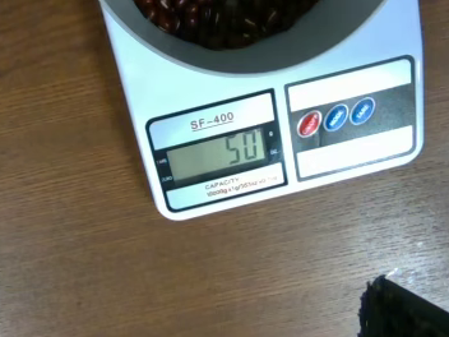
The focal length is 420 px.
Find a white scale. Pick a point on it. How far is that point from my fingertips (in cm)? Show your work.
Where the fingertips would meet: at (171, 298), depth ≈ 9.5 cm
White scale: at (249, 138), depth ≈ 22.0 cm
Ahead = object depth - fingertip depth = 22.0 - 9.5 = 12.5 cm
Right of the fingertips ≈ 4.0 cm
Down from the fingertips ≈ -4.0 cm
Straight-line distance = √(ahead² + right² + down²) = √(12.5² + 4.0² + (-4.0)²) = 13.7 cm
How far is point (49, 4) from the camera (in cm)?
21.8
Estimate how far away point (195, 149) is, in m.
0.220
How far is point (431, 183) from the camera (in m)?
0.251
